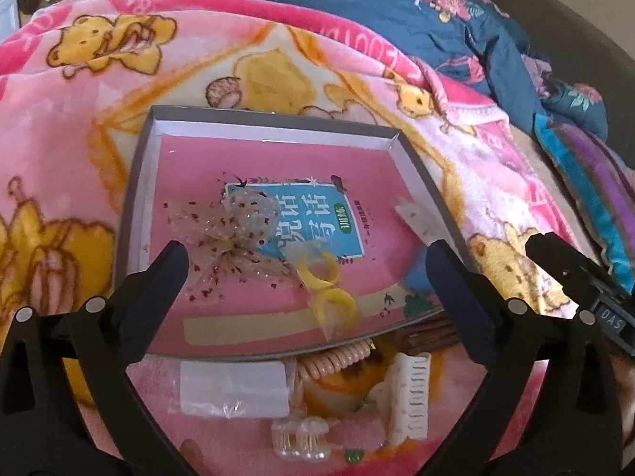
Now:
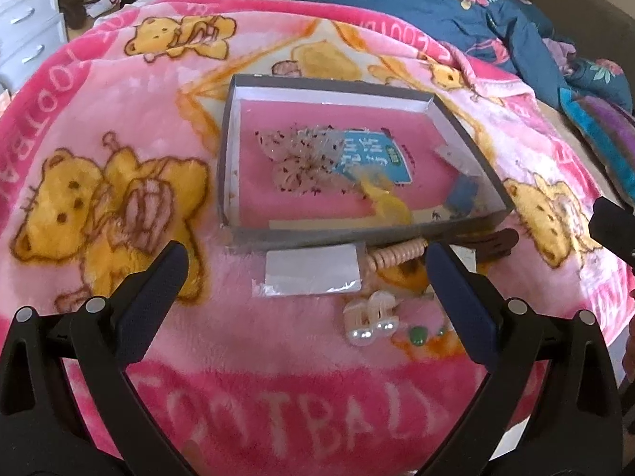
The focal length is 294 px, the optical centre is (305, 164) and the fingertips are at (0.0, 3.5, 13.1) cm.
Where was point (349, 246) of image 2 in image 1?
[276, 364]
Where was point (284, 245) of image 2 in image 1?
[201, 358]
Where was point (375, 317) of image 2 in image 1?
[304, 443]
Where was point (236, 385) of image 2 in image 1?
out of view
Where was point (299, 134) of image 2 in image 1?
[224, 198]
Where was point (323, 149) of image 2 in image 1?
[251, 224]
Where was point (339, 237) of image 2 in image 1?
[264, 354]
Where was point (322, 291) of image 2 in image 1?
[245, 416]
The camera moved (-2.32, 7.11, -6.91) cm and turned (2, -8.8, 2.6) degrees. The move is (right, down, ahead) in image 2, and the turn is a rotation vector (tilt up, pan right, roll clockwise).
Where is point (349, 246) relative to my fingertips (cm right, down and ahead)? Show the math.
Match in image 1: (276, 364)
Lens distortion: too large to triangulate
Estimated depth ≈ 22.2 cm
Right of the camera ≈ 3.4 cm
Down from the camera ≈ 6.4 cm
From the fingertips = (right, down, depth) - fingertips = (3.4, 6.4, 22.2) - (0.0, 3.5, 13.1) = (3.4, 2.9, 9.1) cm
If I closed now, would that point be between the fingertips? no
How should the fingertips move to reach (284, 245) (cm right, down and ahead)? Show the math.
Match in image 1: (201, 358)
Lens distortion: too large to triangulate
Estimated depth ≈ 22.2 cm
Right of the camera ≈ -1.6 cm
Down from the camera ≈ 6.3 cm
From the fingertips = (right, down, depth) - fingertips = (-1.6, 6.3, 22.2) - (0.0, 3.5, 13.1) = (-1.6, 2.8, 9.1) cm
If I closed now, would that point be between the fingertips? no
